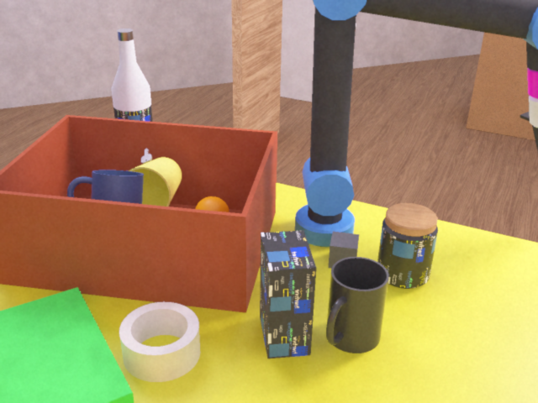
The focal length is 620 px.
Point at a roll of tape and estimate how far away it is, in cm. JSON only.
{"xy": [164, 357], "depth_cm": 79.1}
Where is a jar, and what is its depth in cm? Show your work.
Location: (408, 244)
Edge pixels: (402, 287), (413, 203)
Span in pixels = √((413 − 402)² + (287 − 203)²) = 85 px
Real span ≈ 13.5 cm
Distance = focal length × real span / span in pixels = 620 × 13.5 / 85 = 98.5 cm
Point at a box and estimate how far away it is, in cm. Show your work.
Location: (287, 293)
Edge pixels: (288, 231), (288, 356)
Span in pixels = 356 − 231 = 125 px
Real span ≈ 17.2 cm
Distance = focal length × real span / span in pixels = 620 × 17.2 / 125 = 85.3 cm
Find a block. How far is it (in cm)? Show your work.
Location: (342, 247)
Edge pixels: (330, 249), (357, 252)
Span in pixels = √((357 − 330)² + (252 − 249)²) = 27 px
Real span ≈ 4.4 cm
Distance = focal length × real span / span in pixels = 620 × 4.4 / 27 = 101.0 cm
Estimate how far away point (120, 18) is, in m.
3.50
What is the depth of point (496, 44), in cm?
308.2
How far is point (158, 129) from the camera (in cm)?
113.4
